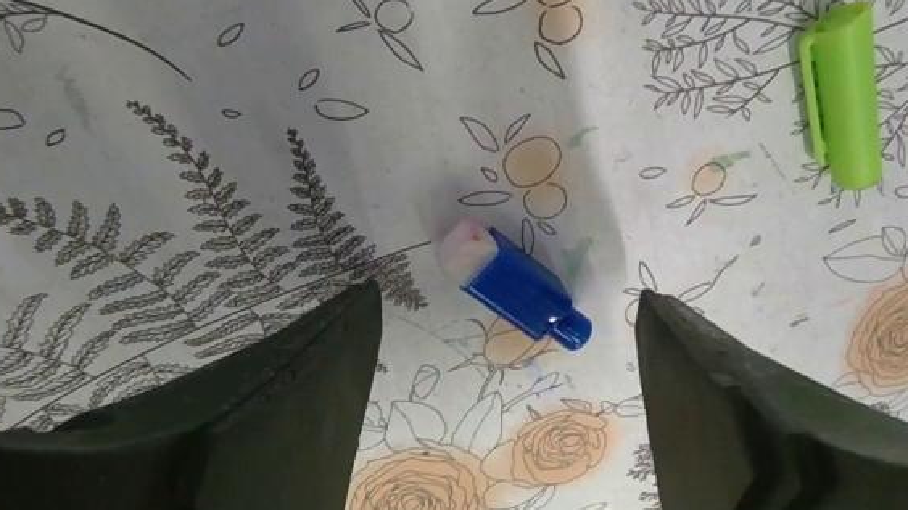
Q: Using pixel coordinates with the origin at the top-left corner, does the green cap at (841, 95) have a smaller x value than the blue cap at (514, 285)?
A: No
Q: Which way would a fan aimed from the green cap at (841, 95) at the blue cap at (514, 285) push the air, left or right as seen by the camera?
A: Left
